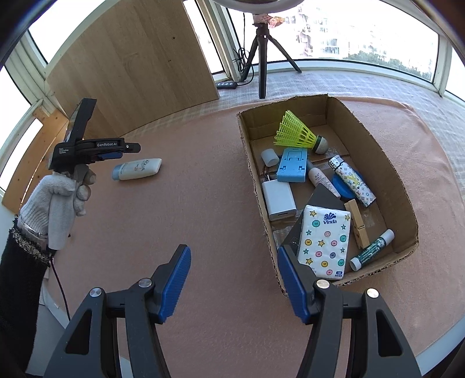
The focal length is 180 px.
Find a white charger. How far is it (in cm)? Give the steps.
Position in the image: (279, 199)
Opposite edges: (274, 179), (283, 218)
Apparent span = √((283 - 274)² + (218 - 179)²) = 40 px
Physical span ≈ 5.1 cm
Distance = focal length · physical span / apparent span = 180 · 5.1 / 40 = 22.9 cm
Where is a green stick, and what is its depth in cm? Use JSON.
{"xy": [372, 250], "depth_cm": 15.4}
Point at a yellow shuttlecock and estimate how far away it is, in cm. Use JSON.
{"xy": [299, 135], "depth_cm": 22.9}
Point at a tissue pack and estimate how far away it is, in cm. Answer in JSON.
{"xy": [326, 240], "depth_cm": 16.2}
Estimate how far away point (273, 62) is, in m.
0.419
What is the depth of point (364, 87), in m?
0.314
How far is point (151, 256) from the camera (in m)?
0.255
